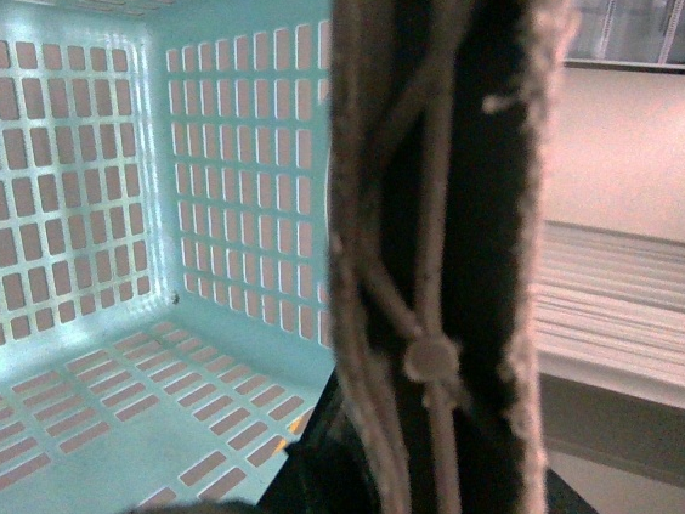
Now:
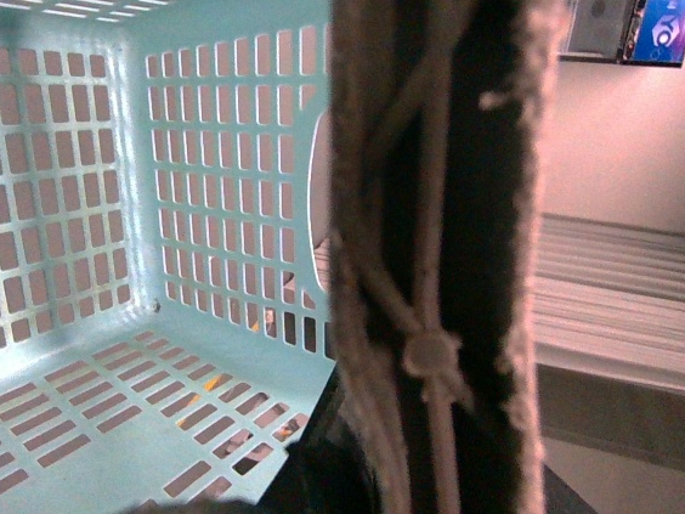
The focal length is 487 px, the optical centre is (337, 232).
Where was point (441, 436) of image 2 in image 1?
on the gripper
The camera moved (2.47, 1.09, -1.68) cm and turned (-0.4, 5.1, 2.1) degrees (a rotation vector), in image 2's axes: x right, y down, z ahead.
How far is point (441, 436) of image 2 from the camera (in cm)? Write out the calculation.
In image 1: it moves with the camera, so can't triangulate
Estimated depth ≈ 5.7 cm
